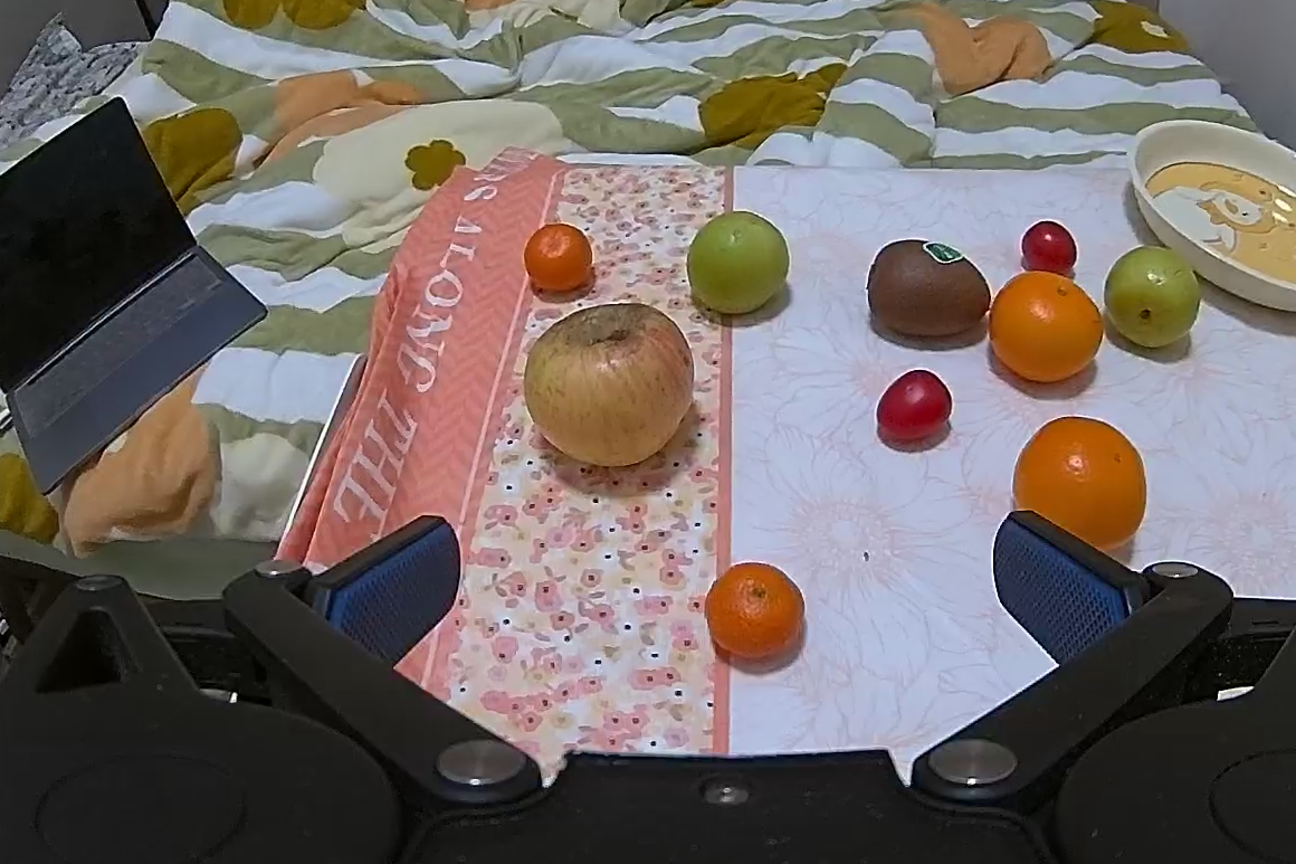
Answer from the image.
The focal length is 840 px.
Question: Would sliding the green apple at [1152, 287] a little rightward in the image bring it nearer to the kiwi? Return JSON.
Answer: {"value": "no"}

Question: If a laser pointer held at the kiwi put its dot on the green apple, in which direction across the image was it shining, left or right? Return JSON.
Answer: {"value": "right"}

